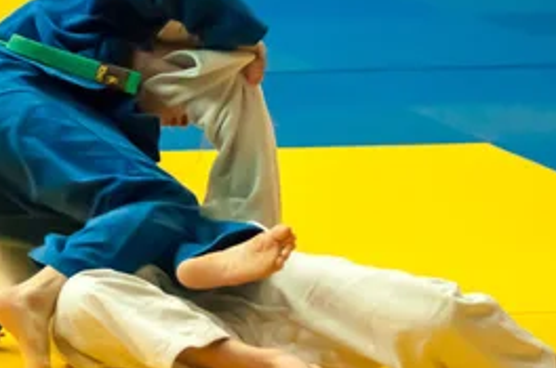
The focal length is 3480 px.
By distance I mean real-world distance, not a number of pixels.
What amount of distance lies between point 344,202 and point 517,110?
8.87 feet

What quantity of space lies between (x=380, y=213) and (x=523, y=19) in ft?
21.1

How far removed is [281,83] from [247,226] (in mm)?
6976

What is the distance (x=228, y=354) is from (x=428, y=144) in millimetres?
5414

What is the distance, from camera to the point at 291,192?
11028mm

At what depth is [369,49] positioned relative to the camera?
15518mm

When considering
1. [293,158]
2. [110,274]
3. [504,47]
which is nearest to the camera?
[110,274]

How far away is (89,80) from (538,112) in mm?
6107

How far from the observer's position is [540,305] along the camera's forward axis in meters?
8.95

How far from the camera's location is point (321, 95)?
13.9 meters

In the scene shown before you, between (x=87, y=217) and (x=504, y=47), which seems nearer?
(x=87, y=217)

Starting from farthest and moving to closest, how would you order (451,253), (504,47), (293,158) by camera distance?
(504,47) > (293,158) > (451,253)

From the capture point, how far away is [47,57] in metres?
7.52

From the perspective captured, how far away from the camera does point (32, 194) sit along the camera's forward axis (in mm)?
7330

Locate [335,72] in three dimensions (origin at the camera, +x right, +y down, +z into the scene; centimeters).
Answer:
(24, -47, 1469)

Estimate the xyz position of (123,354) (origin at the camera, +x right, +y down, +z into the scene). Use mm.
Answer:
(-316, 348, 7102)

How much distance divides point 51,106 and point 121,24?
0.38 m

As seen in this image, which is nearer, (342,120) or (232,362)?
(232,362)

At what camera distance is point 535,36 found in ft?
53.0

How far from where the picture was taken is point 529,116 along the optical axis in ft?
43.5

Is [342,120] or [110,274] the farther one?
[342,120]

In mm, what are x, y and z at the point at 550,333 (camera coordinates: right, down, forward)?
(670, 367, 8558)

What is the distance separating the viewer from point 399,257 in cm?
971
